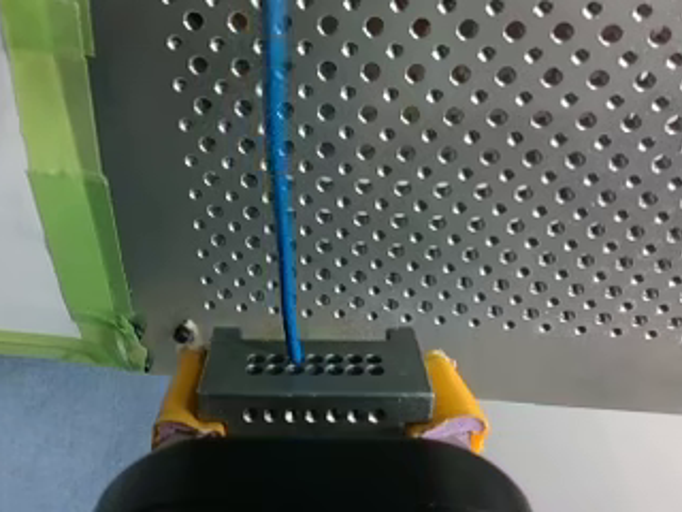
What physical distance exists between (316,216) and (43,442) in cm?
36.9

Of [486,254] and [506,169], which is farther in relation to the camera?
[486,254]

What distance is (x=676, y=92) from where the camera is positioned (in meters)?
0.295

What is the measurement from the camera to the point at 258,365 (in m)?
0.117

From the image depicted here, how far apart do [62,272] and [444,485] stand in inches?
13.91

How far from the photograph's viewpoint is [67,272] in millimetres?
381

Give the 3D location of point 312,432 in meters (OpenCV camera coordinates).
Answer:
(-0.005, 0.031, 0.112)

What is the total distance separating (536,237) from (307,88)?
143mm

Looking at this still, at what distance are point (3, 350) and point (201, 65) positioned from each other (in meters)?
0.273

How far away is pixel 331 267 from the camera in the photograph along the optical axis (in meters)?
0.366

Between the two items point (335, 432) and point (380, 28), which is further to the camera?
point (380, 28)

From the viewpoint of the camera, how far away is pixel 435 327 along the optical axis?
38.8 cm

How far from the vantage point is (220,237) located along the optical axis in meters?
0.363

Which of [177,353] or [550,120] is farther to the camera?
[177,353]

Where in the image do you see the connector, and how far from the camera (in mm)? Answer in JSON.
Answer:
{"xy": [314, 380], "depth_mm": 113}

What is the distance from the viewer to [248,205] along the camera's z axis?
34.4cm

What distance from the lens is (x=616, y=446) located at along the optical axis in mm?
703

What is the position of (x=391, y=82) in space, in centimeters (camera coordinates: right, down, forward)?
(2.3, -8.0, 29.9)
